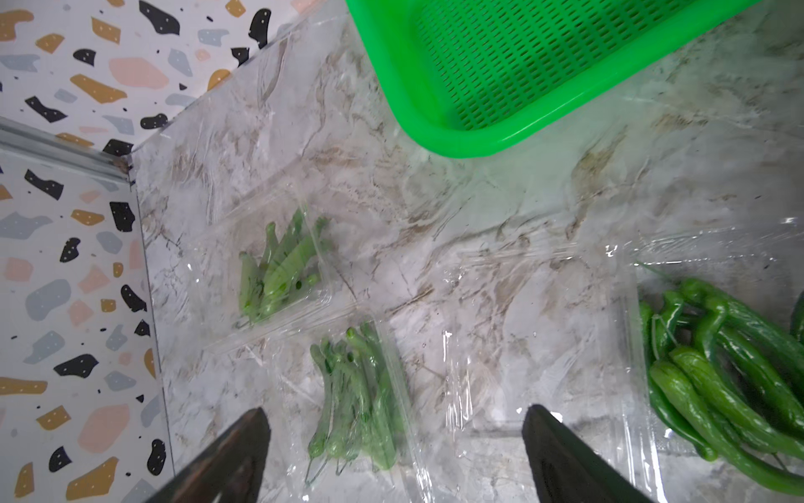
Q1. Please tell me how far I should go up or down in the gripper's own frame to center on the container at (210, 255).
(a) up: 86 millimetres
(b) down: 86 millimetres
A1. (b)

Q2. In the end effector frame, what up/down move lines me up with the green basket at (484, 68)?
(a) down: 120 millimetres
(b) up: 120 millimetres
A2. (b)

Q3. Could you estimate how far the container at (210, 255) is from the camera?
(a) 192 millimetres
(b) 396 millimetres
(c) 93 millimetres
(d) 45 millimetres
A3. (b)

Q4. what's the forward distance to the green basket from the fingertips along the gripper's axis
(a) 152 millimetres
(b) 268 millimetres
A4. (b)

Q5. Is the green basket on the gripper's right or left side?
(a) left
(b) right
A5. (b)

